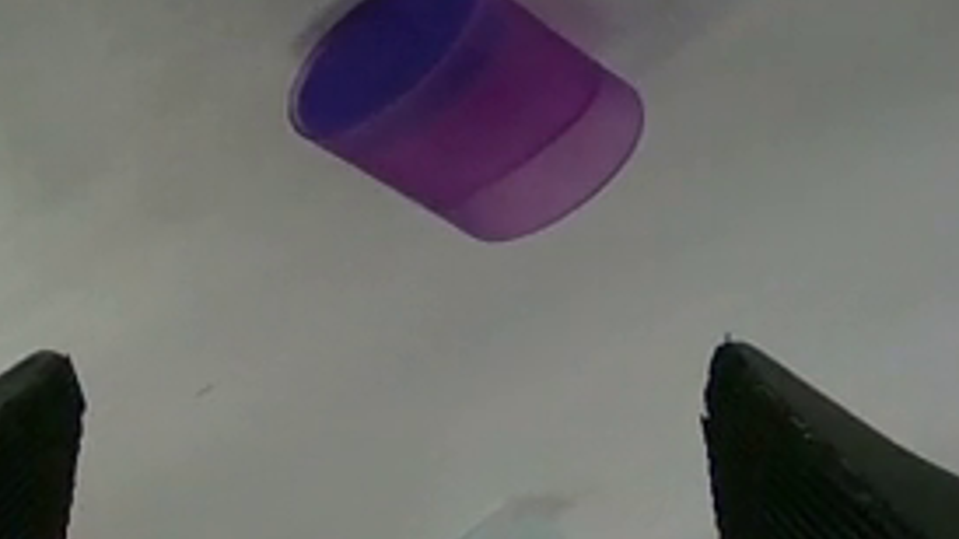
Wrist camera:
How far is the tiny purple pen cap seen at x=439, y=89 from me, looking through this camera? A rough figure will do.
approx. 14 cm
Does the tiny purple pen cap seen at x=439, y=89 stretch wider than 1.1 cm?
yes
